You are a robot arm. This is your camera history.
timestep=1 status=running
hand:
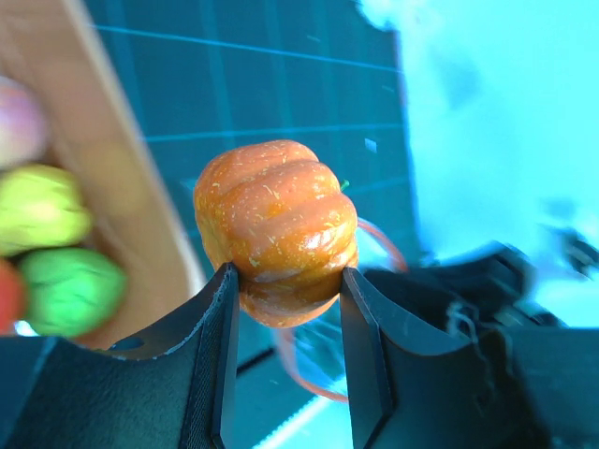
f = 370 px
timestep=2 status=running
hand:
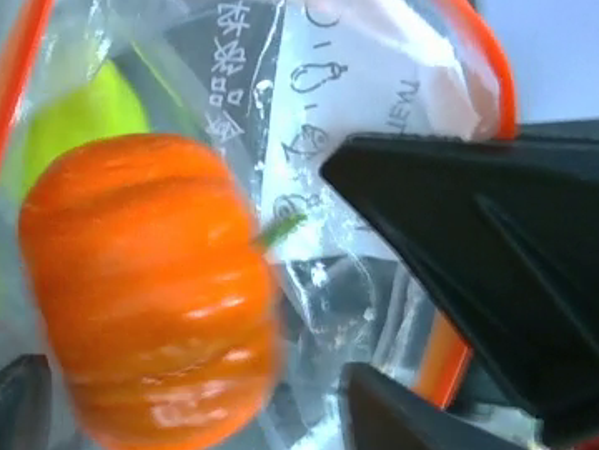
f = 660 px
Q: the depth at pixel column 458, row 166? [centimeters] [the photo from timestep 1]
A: Approximately 77.9cm
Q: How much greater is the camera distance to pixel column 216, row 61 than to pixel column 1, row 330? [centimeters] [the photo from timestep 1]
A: Approximately 22.3cm
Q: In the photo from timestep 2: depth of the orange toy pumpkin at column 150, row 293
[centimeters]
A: Approximately 14.4cm
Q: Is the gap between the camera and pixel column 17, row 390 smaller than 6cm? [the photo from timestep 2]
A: No
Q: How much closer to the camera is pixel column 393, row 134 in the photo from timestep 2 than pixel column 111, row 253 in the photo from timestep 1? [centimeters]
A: 13.4cm
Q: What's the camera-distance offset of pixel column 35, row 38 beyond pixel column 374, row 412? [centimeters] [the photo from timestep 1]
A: Approximately 21.1cm
